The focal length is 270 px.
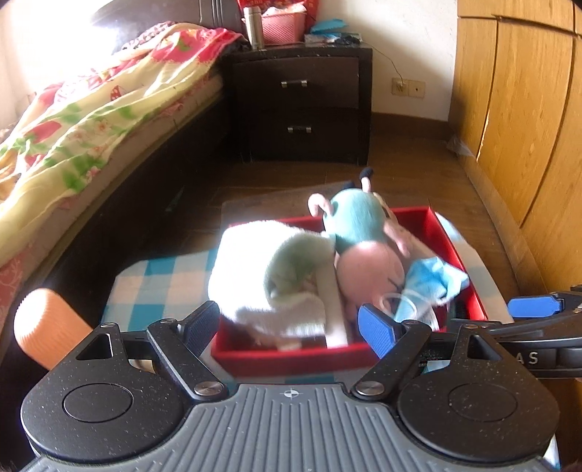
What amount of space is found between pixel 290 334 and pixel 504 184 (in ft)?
2.735

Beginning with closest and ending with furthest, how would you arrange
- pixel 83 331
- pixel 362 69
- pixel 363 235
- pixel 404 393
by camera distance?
pixel 404 393, pixel 83 331, pixel 363 235, pixel 362 69

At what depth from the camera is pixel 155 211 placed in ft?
2.120

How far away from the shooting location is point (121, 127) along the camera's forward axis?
0.492m

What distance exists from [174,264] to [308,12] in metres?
1.153

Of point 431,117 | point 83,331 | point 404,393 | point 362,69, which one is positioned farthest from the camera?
point 431,117

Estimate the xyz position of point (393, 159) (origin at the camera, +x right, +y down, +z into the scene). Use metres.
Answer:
(0.432, -0.325, 1.076)

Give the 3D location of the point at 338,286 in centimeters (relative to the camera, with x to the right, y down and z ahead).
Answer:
(4.9, 5.2, 27.7)

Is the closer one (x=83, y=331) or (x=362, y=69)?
(x=83, y=331)

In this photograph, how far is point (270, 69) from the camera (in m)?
0.835

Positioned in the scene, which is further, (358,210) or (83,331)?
(358,210)

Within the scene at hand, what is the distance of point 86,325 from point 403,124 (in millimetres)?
1422

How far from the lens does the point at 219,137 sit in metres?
0.945

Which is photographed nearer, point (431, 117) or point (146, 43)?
point (146, 43)

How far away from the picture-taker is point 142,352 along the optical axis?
82 mm

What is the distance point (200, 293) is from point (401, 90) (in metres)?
1.277

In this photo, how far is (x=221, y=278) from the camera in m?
0.256

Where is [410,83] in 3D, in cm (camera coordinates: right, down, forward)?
(57.0, -73.9, 108.0)

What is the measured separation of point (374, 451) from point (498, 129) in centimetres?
100.0

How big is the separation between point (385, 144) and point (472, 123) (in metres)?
0.432

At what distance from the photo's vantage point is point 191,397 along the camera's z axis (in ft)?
0.183

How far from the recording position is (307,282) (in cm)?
27.6

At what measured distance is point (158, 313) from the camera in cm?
33.9
